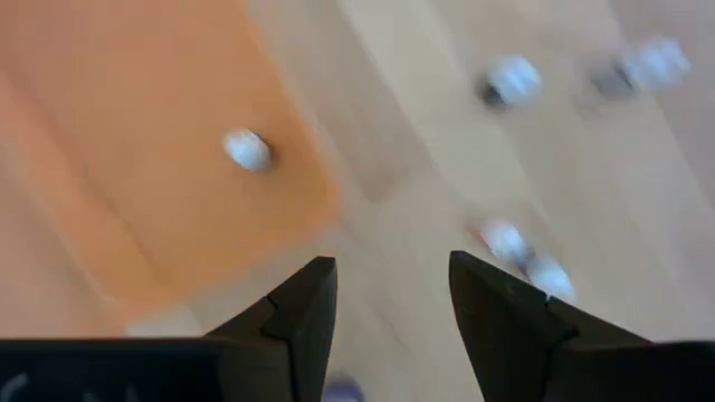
**please estimate depth for pixel (x=234, y=237)
(A) 0.229 m (B) 0.373 m**
A

**Let me know the depth of pixel (x=511, y=206).
(A) 0.148 m (B) 0.229 m (C) 0.353 m (D) 0.545 m**
B

**does the camera sit more than 0.1 m from pixel (x=368, y=174)
(A) Yes (B) No**
A

**Depth of pixel (x=238, y=77) from the viewer?
(A) 0.729 m (B) 0.120 m (C) 0.219 m (D) 0.400 m**
C

**Distance of pixel (x=113, y=173) relative to pixel (x=238, y=77)?
(A) 0.407 m (B) 0.100 m (C) 0.201 m**
B

